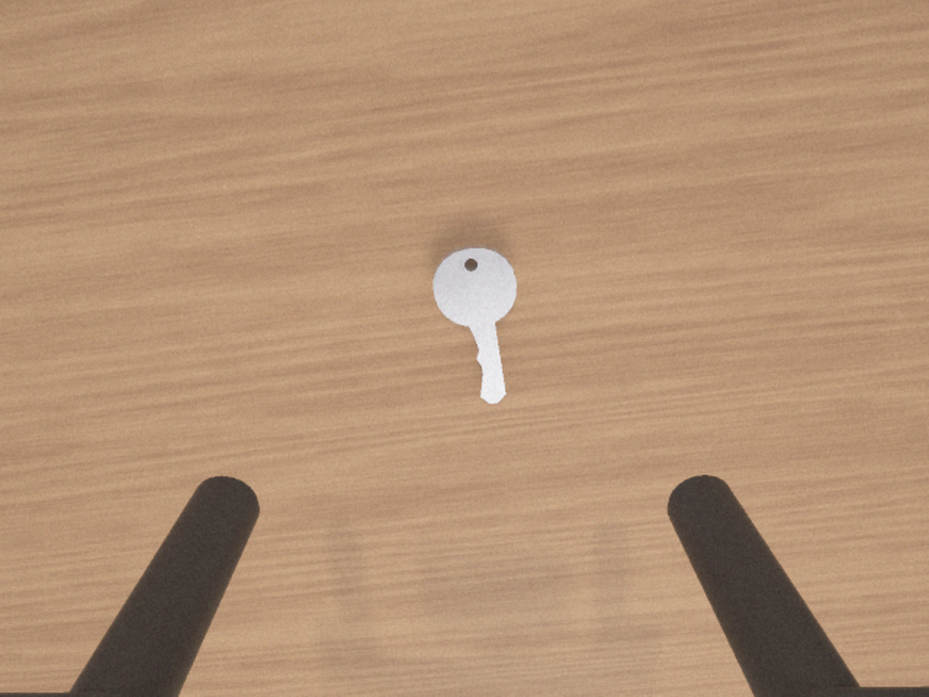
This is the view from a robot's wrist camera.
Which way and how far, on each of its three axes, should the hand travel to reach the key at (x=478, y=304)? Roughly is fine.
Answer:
right 0.01 meters; up 0.02 meters; forward 0.07 meters
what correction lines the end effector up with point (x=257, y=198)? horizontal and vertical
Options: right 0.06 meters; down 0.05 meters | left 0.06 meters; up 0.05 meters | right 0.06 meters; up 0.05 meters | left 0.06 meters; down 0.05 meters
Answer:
left 0.06 meters; up 0.05 meters
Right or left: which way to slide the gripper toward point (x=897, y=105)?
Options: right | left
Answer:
right
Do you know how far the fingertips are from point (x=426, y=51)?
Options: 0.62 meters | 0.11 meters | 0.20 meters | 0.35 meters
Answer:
0.11 meters
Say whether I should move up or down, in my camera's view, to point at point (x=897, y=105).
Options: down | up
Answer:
up
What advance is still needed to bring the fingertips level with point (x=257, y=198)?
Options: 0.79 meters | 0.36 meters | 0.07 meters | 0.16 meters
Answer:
0.07 meters
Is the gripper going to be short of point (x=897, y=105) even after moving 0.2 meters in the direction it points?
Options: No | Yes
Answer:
No
